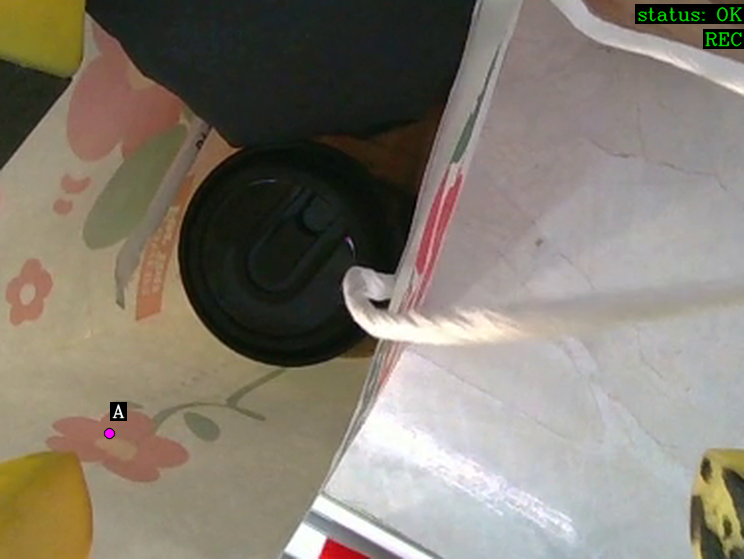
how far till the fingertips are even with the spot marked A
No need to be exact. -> Roughly 8 centimeters.
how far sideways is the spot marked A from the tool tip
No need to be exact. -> From here, 7 centimeters to the left.
